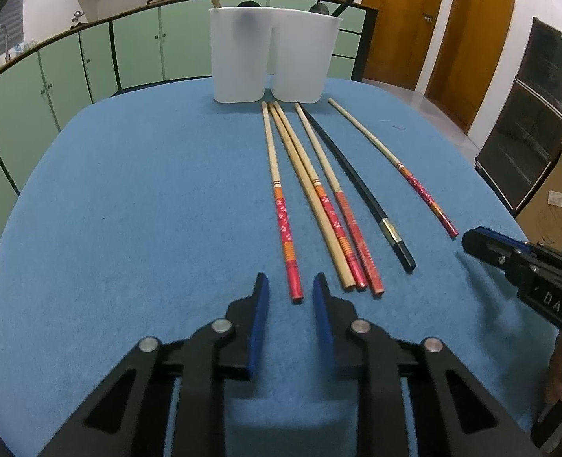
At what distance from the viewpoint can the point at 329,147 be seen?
8.82 inches

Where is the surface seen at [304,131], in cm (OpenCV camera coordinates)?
(2.5, -10.2, 24.0)

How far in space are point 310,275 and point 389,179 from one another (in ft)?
0.414

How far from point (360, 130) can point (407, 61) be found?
2.841 m

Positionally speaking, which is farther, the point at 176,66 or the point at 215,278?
the point at 176,66

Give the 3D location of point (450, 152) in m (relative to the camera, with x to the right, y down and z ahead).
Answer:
(0.233, -0.104, 0.261)

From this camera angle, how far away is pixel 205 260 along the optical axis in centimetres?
14.0

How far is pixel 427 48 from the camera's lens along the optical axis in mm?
1818

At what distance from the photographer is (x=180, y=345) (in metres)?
0.068

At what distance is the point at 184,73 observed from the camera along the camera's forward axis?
1.633 metres

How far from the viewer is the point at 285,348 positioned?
112 mm

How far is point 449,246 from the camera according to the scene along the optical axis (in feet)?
0.522

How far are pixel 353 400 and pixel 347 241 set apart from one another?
96 millimetres

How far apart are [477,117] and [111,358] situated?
2554 mm

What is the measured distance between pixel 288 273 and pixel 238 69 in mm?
240

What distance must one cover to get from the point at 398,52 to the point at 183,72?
7.332 ft

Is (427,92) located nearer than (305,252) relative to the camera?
No

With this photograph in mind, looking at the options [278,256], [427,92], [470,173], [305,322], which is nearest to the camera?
[305,322]

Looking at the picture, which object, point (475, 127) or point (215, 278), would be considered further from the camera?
point (475, 127)

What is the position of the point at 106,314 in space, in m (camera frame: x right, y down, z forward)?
(-0.104, 0.051, 0.110)

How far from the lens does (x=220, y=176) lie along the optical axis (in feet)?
0.610

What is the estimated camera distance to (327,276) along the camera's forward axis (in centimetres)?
13.9

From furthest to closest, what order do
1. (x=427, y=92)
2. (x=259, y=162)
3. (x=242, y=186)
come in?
(x=427, y=92) → (x=259, y=162) → (x=242, y=186)
